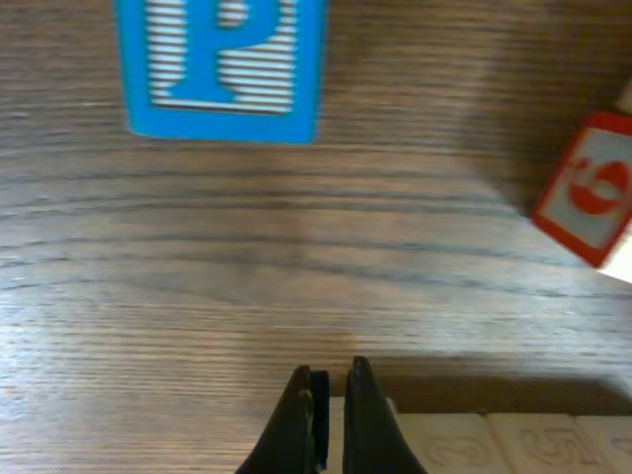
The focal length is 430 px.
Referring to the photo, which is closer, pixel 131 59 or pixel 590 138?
pixel 131 59

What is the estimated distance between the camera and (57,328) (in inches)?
4.71

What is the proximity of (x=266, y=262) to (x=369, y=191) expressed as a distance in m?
0.03

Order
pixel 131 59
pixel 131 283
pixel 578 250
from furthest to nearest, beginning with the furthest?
pixel 131 283 > pixel 578 250 > pixel 131 59

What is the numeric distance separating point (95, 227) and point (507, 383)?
5.06 inches

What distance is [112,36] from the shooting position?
0.09m

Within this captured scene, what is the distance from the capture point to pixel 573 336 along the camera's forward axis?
0.13 metres

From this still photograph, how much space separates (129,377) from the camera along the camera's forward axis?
12.7cm

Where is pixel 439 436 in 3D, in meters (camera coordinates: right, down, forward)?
(0.037, 0.060, 0.128)

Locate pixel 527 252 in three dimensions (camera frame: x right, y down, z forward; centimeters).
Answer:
(5.8, 0.4, 11.6)

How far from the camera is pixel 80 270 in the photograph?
0.11 m

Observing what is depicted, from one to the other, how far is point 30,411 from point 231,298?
0.246 ft

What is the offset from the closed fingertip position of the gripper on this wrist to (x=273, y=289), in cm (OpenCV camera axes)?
(-1.2, -2.0, 2.2)

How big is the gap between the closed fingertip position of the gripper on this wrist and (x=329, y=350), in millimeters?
31

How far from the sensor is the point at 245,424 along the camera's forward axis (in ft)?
0.45

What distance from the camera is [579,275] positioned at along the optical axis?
0.392 feet

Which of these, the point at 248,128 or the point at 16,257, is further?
the point at 16,257

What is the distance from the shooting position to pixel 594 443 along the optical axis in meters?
0.13

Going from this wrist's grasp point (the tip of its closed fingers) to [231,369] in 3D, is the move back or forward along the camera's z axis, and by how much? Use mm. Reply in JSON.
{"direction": "forward", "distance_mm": 32}

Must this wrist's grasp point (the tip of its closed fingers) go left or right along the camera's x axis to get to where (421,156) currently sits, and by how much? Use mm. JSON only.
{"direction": "right", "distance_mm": 26}

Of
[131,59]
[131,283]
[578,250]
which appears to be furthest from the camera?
[131,283]

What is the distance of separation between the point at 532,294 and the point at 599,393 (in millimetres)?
48

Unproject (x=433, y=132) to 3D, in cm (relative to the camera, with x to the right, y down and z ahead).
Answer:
(2.8, -2.5, 10.2)

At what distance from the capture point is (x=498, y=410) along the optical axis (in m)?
0.14

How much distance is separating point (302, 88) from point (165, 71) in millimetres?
22

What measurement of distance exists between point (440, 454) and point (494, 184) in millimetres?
77
